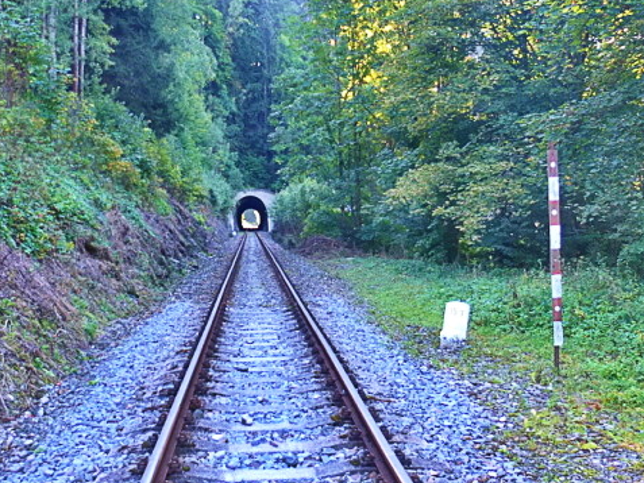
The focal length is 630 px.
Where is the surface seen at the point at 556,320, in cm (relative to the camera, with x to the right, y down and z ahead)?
(275, 94, 785)

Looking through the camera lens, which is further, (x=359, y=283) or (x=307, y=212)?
(x=307, y=212)

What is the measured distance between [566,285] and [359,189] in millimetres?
12768

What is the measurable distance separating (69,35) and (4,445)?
18.0m

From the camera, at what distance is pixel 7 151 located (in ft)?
37.7

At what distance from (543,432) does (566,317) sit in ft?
14.4

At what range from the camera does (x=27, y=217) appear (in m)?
10.1

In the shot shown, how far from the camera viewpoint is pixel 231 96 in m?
62.0

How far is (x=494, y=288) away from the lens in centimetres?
1288

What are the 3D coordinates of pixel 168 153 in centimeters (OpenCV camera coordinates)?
(-657, -377, 2614)

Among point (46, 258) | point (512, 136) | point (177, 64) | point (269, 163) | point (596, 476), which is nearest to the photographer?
point (596, 476)

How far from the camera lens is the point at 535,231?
15216mm

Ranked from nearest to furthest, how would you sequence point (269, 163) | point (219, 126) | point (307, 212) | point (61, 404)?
point (61, 404), point (307, 212), point (219, 126), point (269, 163)

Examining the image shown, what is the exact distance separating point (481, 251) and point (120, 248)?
9.29 meters

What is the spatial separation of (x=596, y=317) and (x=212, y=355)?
18.5 feet

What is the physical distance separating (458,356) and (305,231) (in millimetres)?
21394

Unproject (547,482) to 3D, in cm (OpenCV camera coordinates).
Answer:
(159, 173, 472)

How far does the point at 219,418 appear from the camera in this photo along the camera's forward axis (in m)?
5.73

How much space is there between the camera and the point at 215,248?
29909 mm

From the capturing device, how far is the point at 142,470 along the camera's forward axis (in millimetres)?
4437

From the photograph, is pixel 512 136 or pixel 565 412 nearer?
pixel 565 412

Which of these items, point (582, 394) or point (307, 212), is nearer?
point (582, 394)

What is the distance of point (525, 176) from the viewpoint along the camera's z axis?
1354 cm
